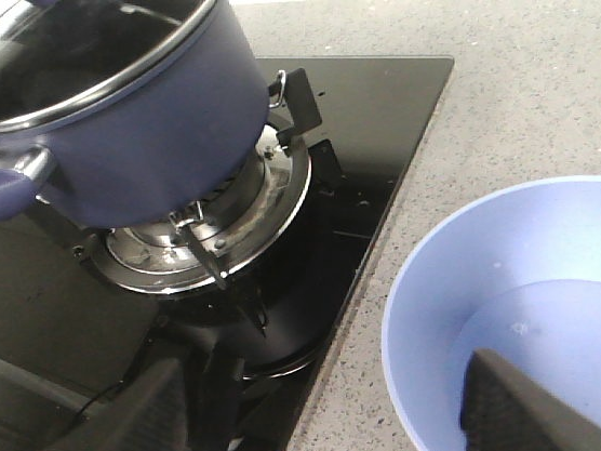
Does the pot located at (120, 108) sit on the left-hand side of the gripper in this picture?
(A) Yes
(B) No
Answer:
A
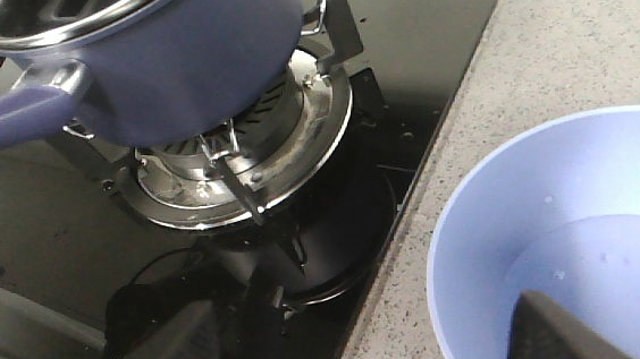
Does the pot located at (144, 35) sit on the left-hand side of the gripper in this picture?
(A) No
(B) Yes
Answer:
B
